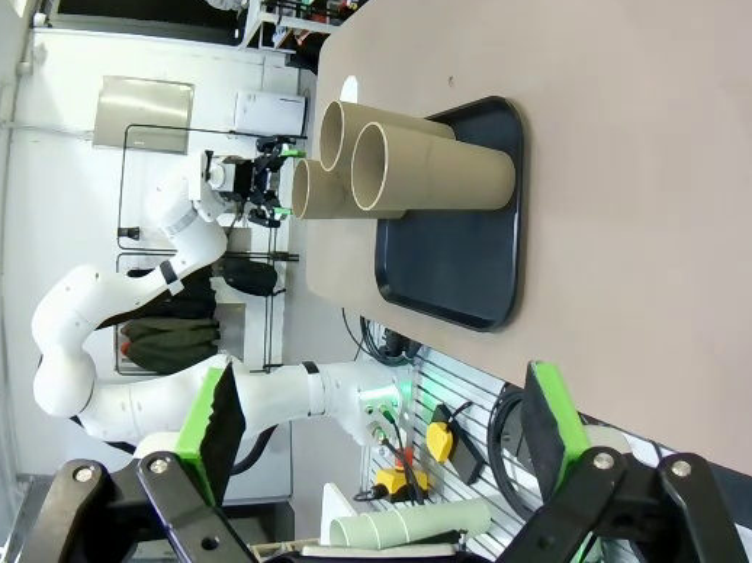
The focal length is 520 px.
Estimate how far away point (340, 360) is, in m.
3.34
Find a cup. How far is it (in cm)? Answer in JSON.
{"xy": [405, 170], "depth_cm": 47.9}
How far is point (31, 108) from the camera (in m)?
3.53
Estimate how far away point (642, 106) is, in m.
0.39
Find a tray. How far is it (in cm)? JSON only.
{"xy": [447, 264], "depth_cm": 65.8}
